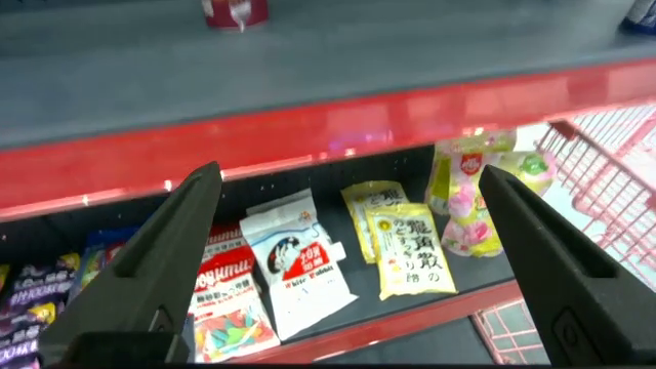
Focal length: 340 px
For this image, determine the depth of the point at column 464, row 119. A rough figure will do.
26 centimeters.
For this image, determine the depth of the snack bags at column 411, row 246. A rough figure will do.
62 centimeters.
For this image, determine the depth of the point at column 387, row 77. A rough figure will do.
25 centimeters.
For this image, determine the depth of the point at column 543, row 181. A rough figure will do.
55 centimeters.
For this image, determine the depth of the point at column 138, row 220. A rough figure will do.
64 centimeters.
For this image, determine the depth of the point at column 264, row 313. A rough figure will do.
54 centimeters.
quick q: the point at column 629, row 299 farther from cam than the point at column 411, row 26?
No.
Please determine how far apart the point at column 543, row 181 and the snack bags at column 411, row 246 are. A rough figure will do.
24 centimeters.
